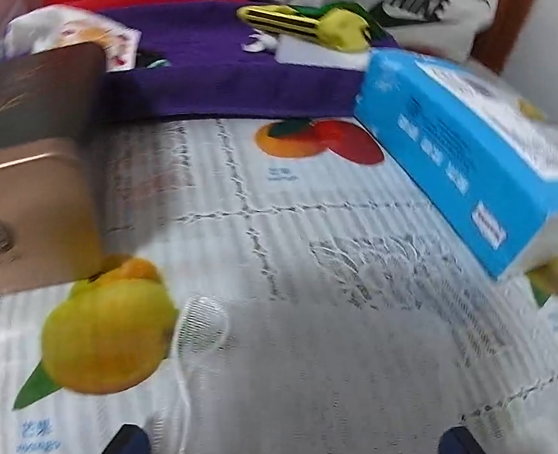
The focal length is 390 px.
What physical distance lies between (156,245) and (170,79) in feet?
0.370

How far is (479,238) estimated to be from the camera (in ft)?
0.614

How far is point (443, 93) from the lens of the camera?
20.2 centimetres

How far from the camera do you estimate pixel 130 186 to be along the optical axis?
0.627ft

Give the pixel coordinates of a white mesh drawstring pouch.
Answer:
(320,409)

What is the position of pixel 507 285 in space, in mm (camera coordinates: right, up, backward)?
(122, -25, -182)

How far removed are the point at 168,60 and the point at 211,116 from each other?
10.5 centimetres

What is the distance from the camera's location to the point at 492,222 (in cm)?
17.7

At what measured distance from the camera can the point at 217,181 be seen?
202mm

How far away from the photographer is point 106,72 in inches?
7.09

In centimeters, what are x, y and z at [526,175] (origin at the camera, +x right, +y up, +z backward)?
(11.5, 3.1, -15.9)

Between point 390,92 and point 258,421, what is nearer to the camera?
point 258,421

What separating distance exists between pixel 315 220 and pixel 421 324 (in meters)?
0.071

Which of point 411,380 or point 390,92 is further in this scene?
point 390,92

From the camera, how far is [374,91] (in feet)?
0.800

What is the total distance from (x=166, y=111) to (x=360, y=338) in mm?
177

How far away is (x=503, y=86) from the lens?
497 mm

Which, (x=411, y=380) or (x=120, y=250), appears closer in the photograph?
(x=411, y=380)
